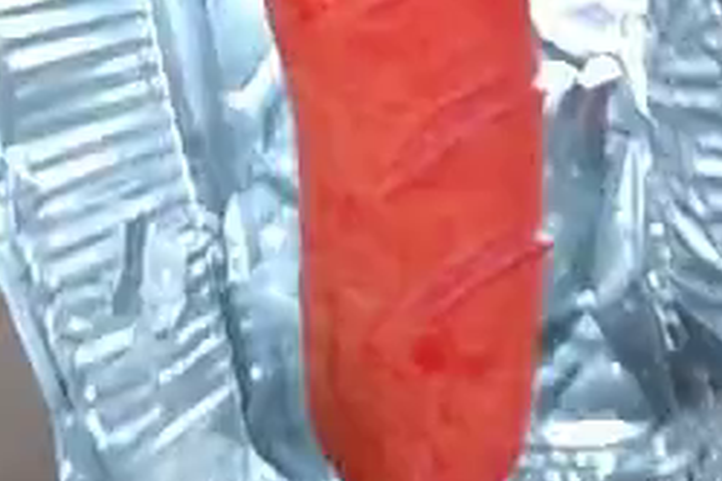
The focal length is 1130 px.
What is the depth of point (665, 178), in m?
0.212
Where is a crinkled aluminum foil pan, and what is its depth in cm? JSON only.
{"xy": [50, 117], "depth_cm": 22.3}
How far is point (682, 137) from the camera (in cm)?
20.5
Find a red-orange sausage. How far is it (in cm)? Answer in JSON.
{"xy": [378, 62], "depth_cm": 10.5}
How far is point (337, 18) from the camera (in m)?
0.104
